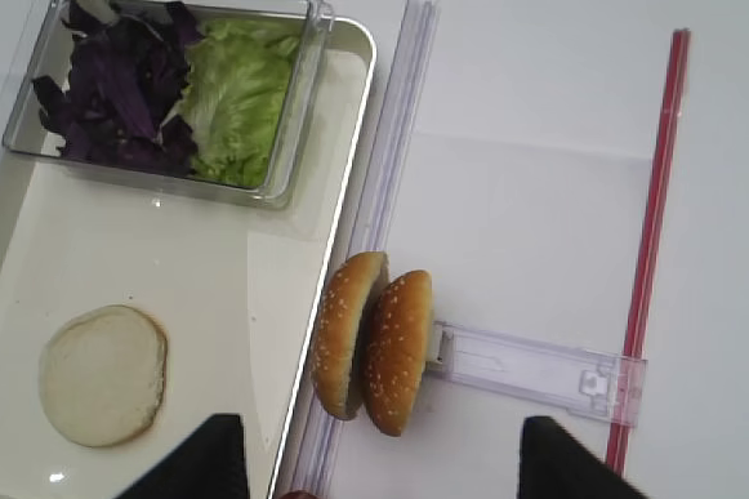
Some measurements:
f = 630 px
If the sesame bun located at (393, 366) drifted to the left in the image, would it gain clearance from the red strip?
yes
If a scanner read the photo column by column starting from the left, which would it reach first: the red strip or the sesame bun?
the sesame bun
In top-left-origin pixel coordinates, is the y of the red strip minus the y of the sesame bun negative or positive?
negative
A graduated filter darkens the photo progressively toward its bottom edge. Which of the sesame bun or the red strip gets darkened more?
the sesame bun
